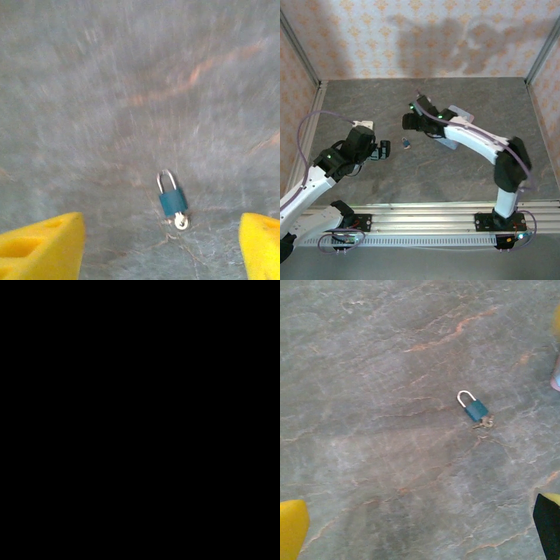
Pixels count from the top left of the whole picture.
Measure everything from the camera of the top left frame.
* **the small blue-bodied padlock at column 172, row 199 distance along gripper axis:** 11.8 cm
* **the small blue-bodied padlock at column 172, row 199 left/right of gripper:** right
